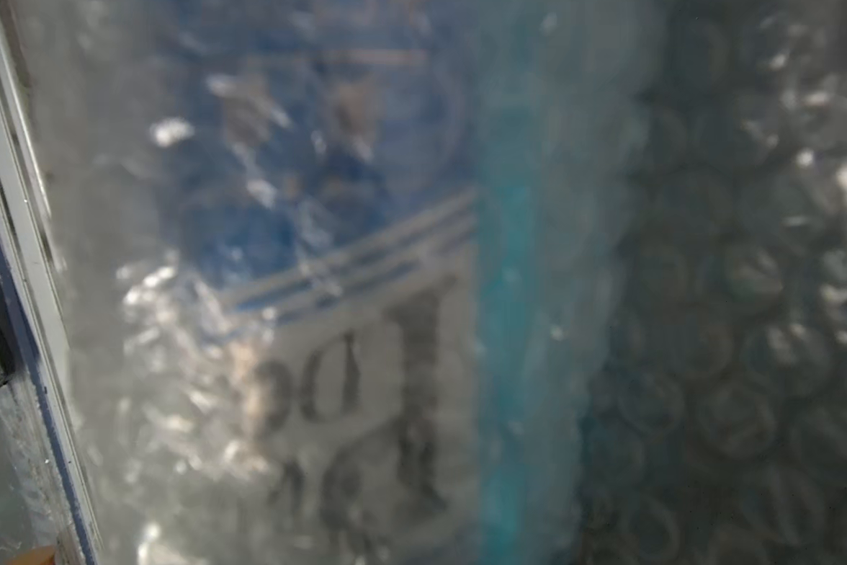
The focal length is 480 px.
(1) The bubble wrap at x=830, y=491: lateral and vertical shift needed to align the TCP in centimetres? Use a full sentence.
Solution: The sideways and vertical offset from the gripper's axis to the bubble wrap at x=830, y=491 is 6 centimetres right and 3 centimetres up.
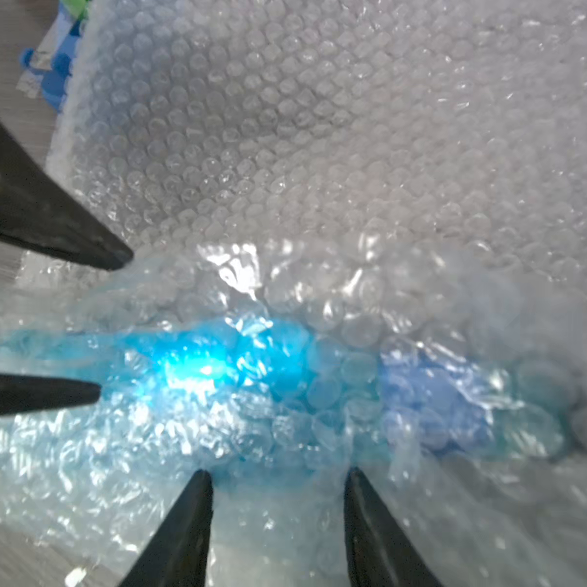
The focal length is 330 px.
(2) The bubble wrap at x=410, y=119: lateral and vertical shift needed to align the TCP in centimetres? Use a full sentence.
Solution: The sideways and vertical offset from the gripper's axis to the bubble wrap at x=410, y=119 is 5 centimetres right and 9 centimetres up.
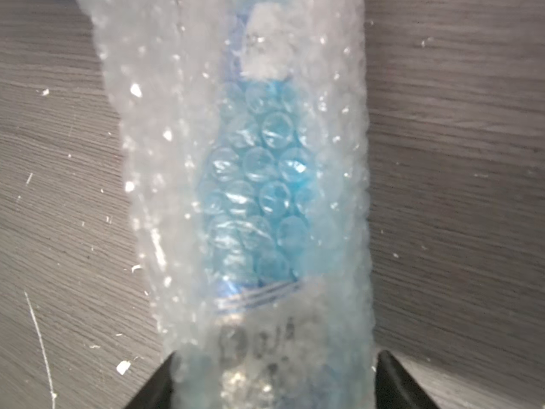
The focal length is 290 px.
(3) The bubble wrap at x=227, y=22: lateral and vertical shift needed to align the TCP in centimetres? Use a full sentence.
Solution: The sideways and vertical offset from the gripper's axis to the bubble wrap at x=227, y=22 is 2 centimetres left and 9 centimetres up.
